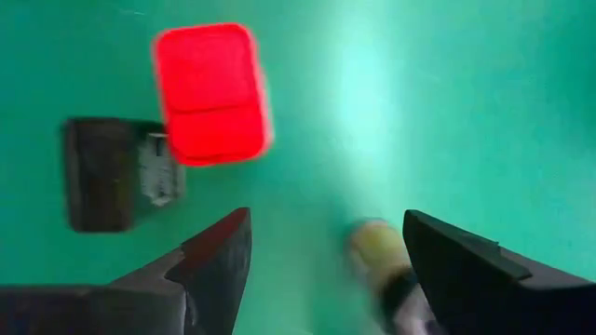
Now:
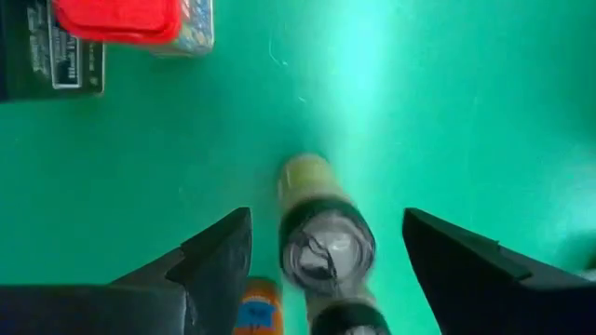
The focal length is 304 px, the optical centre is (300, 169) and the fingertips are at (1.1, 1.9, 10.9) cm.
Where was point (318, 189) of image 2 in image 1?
[400, 258]
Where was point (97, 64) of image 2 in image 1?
[179, 177]
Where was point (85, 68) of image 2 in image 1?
[171, 180]
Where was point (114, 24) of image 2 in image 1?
[216, 152]
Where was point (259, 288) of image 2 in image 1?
out of view
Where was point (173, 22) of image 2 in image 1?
[263, 142]
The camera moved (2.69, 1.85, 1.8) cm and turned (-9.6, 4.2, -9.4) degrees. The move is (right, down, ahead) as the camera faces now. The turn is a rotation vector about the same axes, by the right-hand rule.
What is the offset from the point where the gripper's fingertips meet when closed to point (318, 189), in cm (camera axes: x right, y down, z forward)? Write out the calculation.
In image 1: (400, 258)
Lens distortion: small
With the camera's turn undone = (400, 258) rotated by (9.6, -4.2, 9.4) degrees = (362, 216)
Parallax in x = 362 - 318 = 44 px
Pixels from centre = 362 - 300 = 62 px
Depth = (focal length × move right - pixels from centre × move ahead) / parallax = (304 × 2.69 - 62 × 1.8) / 44 = (817.76 - 111.6) / 44 = 706.16 / 44 = 16.0 cm
Right of the camera = (x - centre x) × depth / focal length = (318 - 300) × 16.0 / 304 = 0.9 cm
Down from the camera = (y - centre y) × depth / focal length = (189 - 169) × 16.0 / 304 = 1.1 cm
From the fingertips = (right, down, depth) - fingertips = (0.9, 1.1, 16.0) - (1.1, 1.9, 10.9) = (-0.2, -0.8, 5.1) cm
Between the fingers? no
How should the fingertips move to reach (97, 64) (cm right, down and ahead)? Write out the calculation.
In image 1: (179, 177)
Lens distortion: small
With the camera's turn undone = (179, 177) rotated by (9.6, -4.2, 9.4) degrees = (155, 103)
Parallax in x = 155 - 97 = 58 px
Pixels from centre = 155 - 300 = -145 px
Depth = (focal length × move right - pixels from centre × move ahead) / parallax = (304 × 2.69 - (-145) × 1.8) / 58 = (817.76 - (-261)) / 58 = 1078.76 / 58 = 18.6 cm
Right of the camera ≈ -12.6 cm
Down from the camera ≈ -6.5 cm
From the fingertips = (right, down, depth) - fingertips = (-12.6, -6.5, 18.6) - (1.1, 1.9, 10.9) = (-13.7, -8.4, 7.7) cm
Between the fingers? no
